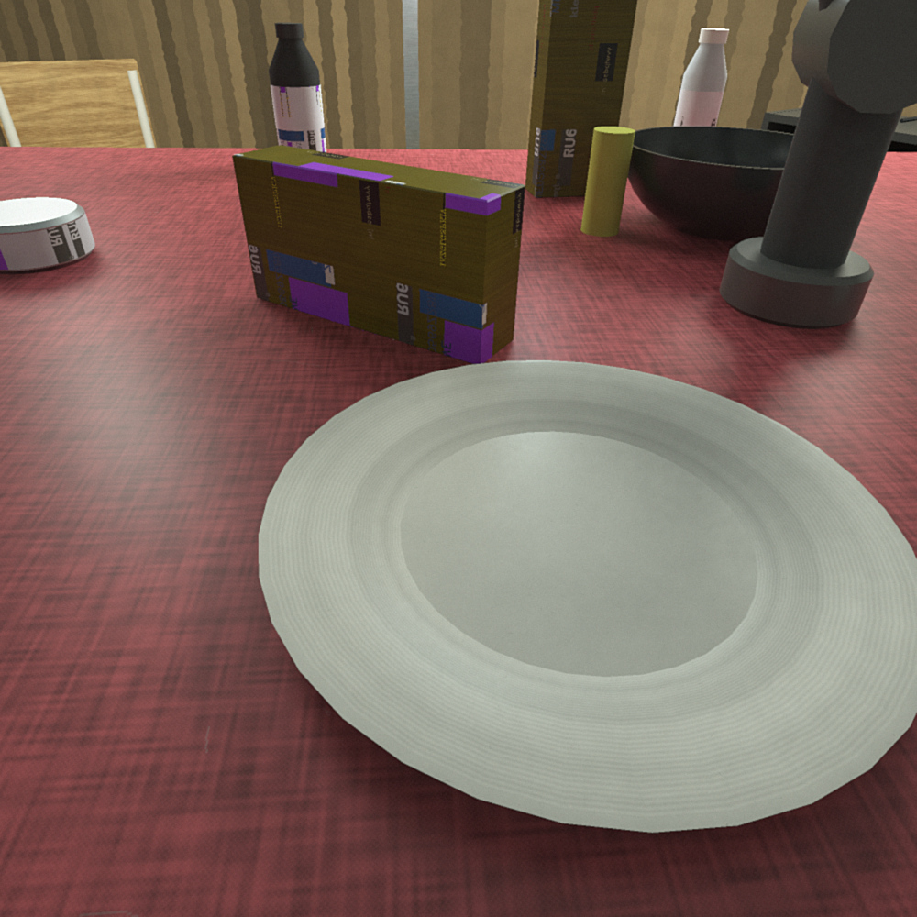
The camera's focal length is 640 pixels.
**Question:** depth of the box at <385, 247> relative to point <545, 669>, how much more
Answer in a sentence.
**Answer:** Along the depth axis, the box at <385, 247> lies beyond point <545, 669> by 16.3 cm.

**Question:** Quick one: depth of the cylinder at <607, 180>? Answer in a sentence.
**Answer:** In camera coordinates, the cylinder at <607, 180> has a depth of 54.6 cm.

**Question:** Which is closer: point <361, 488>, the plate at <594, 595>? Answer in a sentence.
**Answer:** Comparing point <361, 488> and the plate at <594, 595>, the smaller distance from the camera belongs to the plate at <594, 595>.

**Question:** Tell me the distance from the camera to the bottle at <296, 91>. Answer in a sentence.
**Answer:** The distance between the camera and the bottle at <296, 91> comes out to 71.4 cm.

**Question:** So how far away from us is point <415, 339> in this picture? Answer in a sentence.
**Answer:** Relative to the camera, point <415, 339> sits at a depth of 38.4 cm.

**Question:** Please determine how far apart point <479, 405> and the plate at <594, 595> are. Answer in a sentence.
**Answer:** The plate at <594, 595> lies at a distance from point <479, 405> of about 12.2 cm.

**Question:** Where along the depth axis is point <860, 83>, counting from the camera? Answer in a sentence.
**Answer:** The distance from the camera to point <860, 83> is 34.3 cm.

